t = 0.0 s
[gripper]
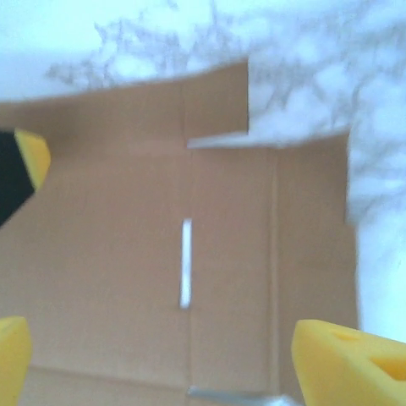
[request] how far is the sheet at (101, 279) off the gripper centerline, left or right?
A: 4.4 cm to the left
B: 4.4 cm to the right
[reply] A
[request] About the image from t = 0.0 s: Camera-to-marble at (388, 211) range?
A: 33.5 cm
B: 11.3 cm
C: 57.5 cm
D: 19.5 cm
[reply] D
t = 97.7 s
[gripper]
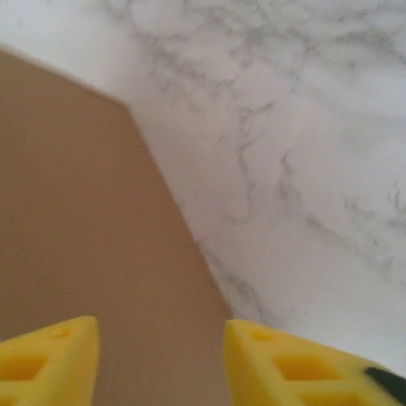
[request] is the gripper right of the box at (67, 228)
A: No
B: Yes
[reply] B
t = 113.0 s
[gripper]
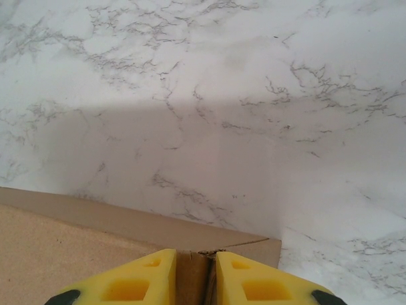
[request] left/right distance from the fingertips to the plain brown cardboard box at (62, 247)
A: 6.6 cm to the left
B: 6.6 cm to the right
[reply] A
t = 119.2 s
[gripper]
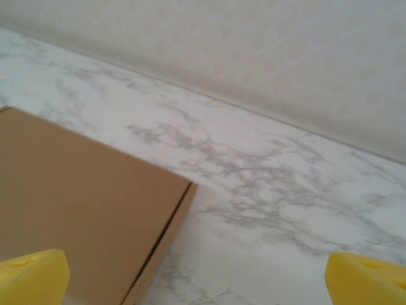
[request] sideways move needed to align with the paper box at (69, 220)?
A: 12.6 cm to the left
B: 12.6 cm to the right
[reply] A
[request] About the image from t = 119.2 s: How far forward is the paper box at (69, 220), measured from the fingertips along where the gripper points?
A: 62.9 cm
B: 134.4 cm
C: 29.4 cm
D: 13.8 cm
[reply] D
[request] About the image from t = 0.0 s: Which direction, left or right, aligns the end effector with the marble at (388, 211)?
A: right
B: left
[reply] A
